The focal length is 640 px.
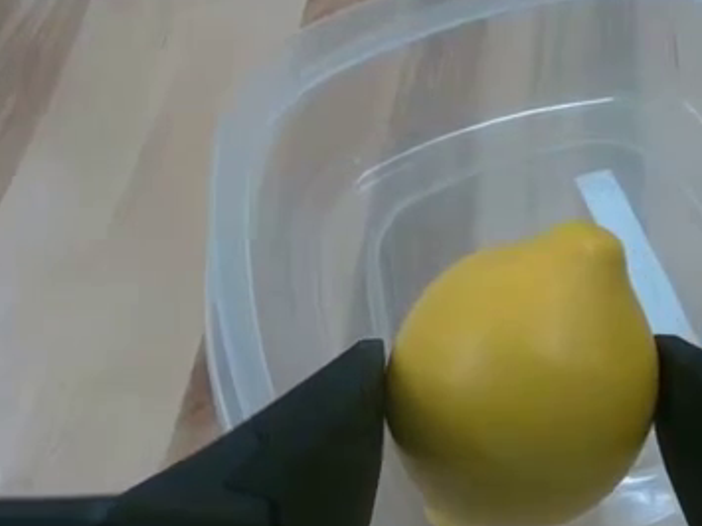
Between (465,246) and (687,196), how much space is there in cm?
6.9

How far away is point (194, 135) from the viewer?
0.787 ft

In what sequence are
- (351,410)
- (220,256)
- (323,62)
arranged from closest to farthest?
1. (351,410)
2. (323,62)
3. (220,256)

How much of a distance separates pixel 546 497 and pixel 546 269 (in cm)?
3.4

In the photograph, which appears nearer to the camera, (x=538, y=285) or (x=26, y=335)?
(x=538, y=285)

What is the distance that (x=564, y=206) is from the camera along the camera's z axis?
0.19 m

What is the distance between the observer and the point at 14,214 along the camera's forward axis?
23.8cm

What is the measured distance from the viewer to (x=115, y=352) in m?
0.20

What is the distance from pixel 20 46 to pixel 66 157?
70 millimetres

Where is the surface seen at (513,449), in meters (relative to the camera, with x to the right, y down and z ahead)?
(0.023, 0.026, 0.088)

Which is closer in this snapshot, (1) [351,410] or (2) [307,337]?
(1) [351,410]

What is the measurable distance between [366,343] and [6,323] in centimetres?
15.5

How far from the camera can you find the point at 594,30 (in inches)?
8.48

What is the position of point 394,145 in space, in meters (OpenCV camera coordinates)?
(0.015, -0.040, 0.219)

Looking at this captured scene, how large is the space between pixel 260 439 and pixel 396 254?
5.03 inches

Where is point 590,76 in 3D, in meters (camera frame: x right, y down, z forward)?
(0.082, -0.064, 0.209)

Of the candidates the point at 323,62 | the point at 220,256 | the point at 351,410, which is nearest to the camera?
the point at 351,410

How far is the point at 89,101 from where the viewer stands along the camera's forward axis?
0.26 m

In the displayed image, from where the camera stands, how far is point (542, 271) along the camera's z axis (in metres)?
0.09

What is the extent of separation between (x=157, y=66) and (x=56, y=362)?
12.0 centimetres

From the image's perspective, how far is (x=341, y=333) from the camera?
18.9cm

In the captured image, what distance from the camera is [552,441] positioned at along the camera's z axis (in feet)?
0.29

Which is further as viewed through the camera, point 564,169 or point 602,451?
point 564,169
